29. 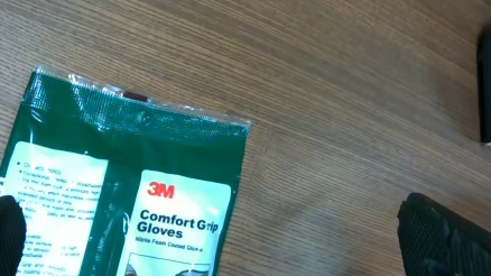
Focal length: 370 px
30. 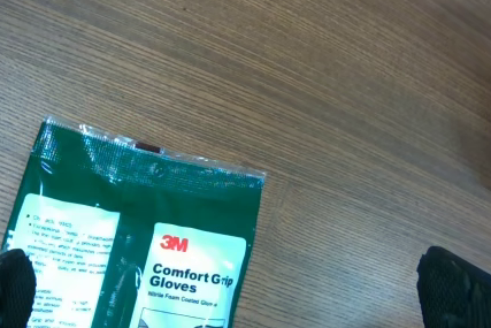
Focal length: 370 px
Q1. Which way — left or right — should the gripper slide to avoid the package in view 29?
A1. right

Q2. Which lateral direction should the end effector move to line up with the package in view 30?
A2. left

